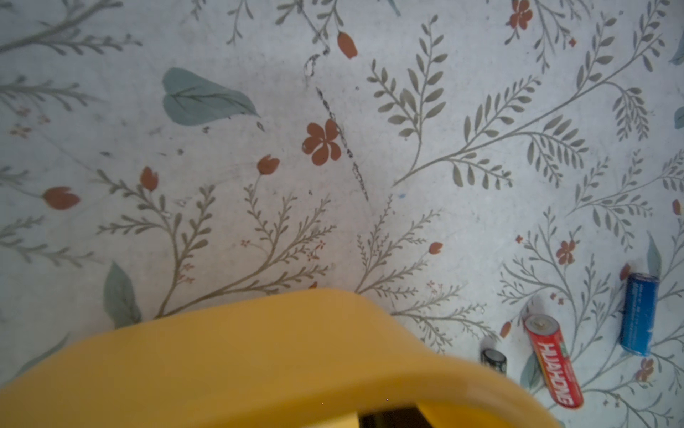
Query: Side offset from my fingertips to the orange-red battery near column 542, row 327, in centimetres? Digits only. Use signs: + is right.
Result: +11.1
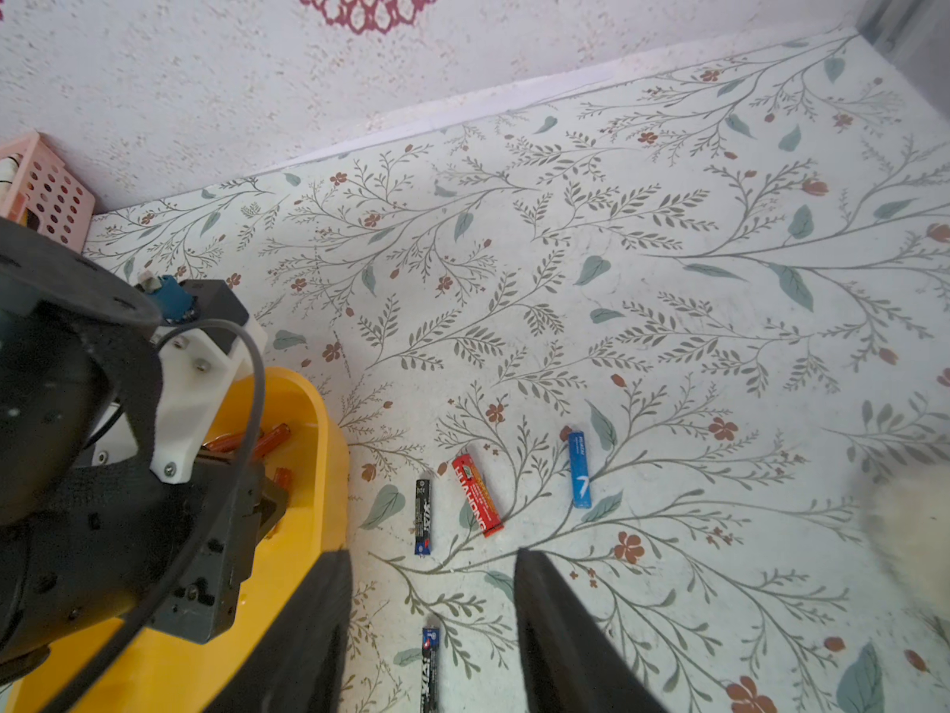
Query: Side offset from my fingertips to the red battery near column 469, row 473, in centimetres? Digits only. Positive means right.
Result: +2.3
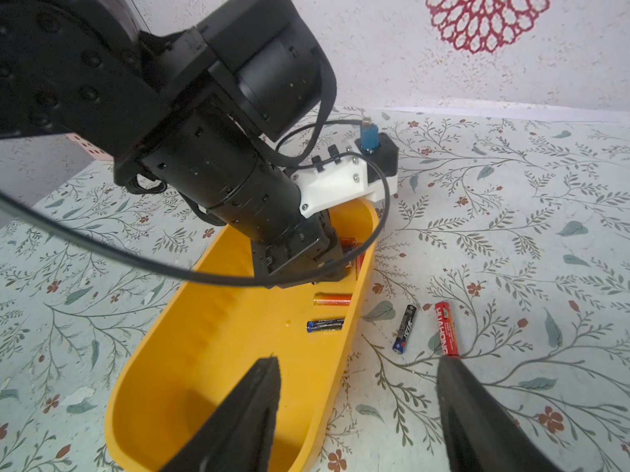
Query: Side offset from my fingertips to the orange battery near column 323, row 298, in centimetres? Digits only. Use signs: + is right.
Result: -3.7
